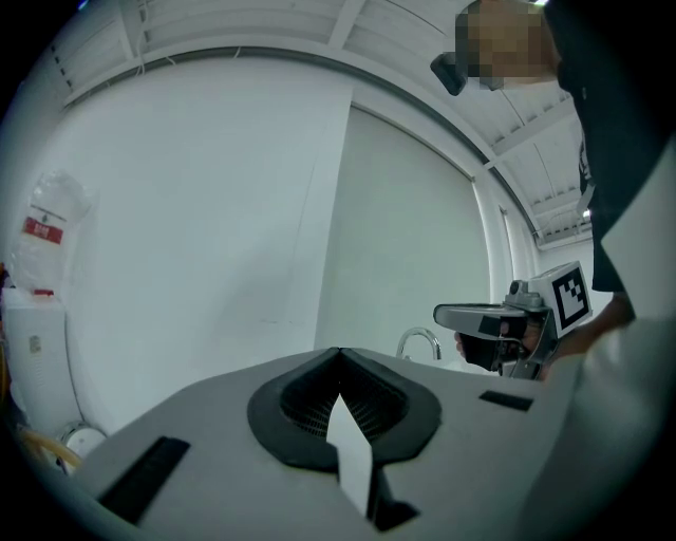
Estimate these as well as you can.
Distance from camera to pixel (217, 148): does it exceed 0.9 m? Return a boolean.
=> False
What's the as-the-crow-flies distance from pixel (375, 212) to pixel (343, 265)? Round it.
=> Somewhere around 0.35 m.
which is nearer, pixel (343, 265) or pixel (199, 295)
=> Pretty sure it's pixel (199, 295).
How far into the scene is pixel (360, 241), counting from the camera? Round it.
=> Somewhere near 0.73 m.
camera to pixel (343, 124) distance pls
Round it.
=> Estimated at 0.64 m.
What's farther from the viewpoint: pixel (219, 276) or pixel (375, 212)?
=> pixel (375, 212)
